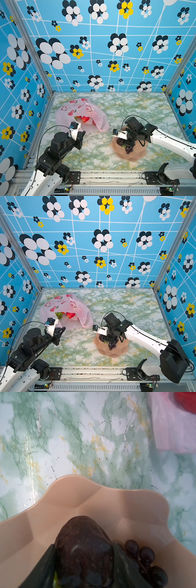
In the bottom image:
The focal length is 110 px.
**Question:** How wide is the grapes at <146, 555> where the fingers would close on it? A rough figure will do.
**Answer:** 0.02 m.

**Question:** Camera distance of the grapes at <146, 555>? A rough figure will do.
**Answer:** 0.14 m.

